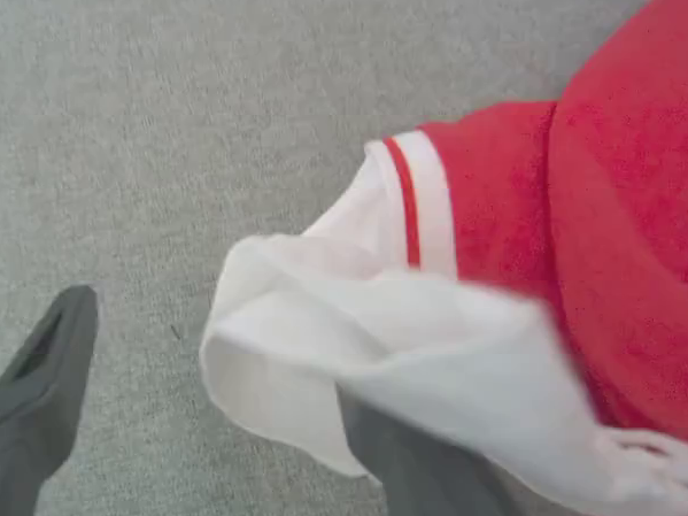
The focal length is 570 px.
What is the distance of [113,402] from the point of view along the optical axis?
159 mm

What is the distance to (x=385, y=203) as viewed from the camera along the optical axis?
0.555ft

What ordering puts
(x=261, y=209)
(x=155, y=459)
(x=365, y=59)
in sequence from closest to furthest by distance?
(x=155, y=459) < (x=261, y=209) < (x=365, y=59)

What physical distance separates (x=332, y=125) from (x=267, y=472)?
0.116 metres

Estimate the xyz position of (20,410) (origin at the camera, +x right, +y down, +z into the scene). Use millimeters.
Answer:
(-41, 20, 66)

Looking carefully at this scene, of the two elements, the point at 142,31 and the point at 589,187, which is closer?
the point at 589,187

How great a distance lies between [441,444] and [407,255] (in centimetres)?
9.4

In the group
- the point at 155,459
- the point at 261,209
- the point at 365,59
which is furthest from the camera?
the point at 365,59

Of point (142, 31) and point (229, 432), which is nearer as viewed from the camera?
point (229, 432)

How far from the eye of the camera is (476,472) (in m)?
0.072

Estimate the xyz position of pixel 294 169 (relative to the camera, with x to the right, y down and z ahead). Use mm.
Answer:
(-17, -30, 193)

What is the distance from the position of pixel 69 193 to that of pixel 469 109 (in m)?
0.145

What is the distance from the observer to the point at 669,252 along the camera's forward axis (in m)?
0.163

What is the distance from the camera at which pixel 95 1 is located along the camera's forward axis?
0.741 feet

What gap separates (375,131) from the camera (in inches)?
7.97

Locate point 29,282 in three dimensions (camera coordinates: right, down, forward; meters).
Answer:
(-0.102, 0.009, 0.169)

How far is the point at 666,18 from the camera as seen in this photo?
0.198 metres

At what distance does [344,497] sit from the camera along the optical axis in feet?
0.521

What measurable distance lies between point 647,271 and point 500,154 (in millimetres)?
50

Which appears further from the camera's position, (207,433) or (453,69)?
(453,69)

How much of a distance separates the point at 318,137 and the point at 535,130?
6.8 cm

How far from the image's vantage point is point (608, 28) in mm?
234

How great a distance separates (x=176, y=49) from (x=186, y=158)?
2.13 inches
